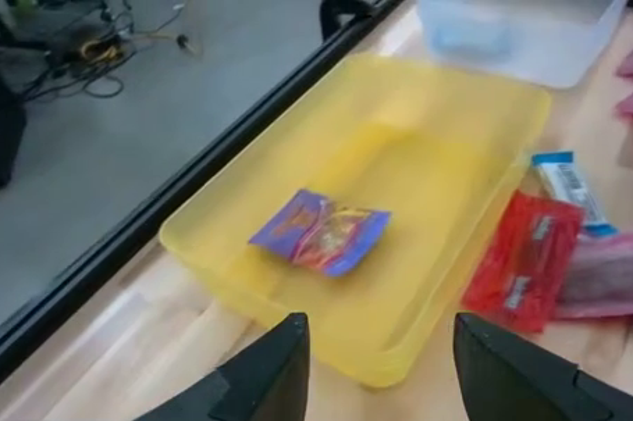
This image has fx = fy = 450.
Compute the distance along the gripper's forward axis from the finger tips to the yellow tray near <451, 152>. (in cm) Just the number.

31.6

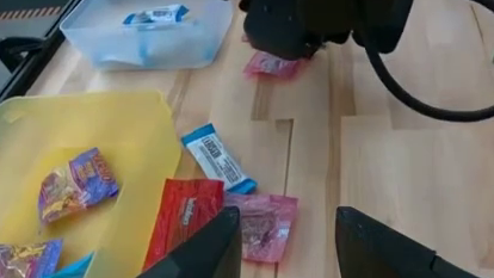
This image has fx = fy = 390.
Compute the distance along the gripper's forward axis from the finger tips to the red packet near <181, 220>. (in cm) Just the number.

17.1

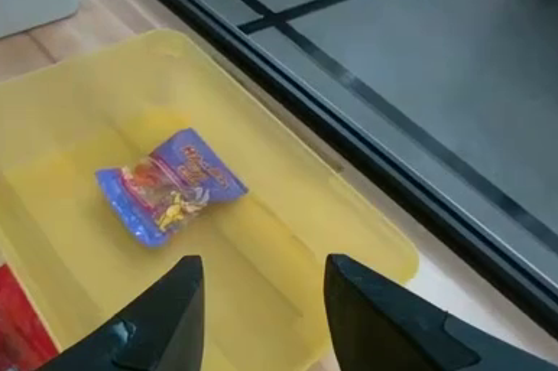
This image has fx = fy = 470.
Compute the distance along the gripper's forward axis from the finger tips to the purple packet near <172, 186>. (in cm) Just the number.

21.9

